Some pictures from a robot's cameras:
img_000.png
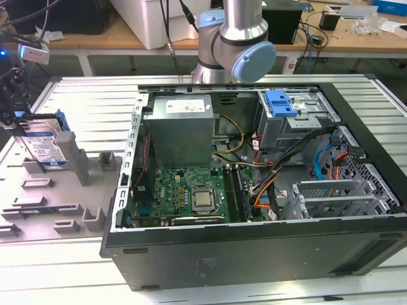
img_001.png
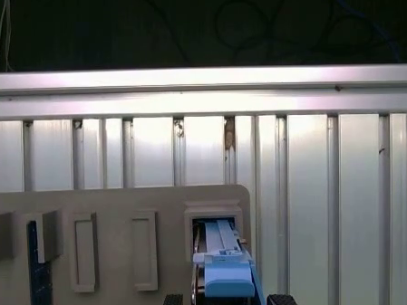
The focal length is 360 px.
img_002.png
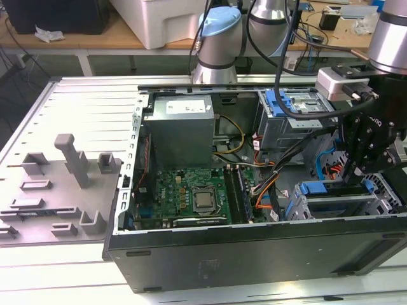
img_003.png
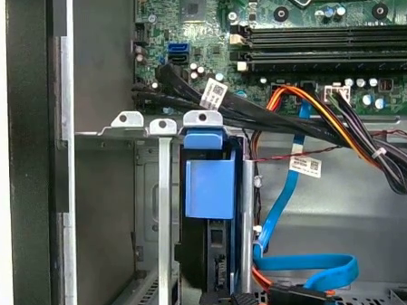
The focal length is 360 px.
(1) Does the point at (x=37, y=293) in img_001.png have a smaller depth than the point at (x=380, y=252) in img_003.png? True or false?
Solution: true
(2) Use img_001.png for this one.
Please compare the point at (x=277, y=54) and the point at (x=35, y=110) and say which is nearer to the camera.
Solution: the point at (x=35, y=110)
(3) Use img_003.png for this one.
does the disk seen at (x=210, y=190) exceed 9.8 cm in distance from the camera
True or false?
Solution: true
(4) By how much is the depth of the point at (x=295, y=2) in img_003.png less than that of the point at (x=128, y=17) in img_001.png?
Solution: 84.5 cm
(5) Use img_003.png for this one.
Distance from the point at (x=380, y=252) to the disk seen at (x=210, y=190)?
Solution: 21.6 cm
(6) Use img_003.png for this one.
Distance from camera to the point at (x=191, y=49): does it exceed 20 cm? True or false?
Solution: true
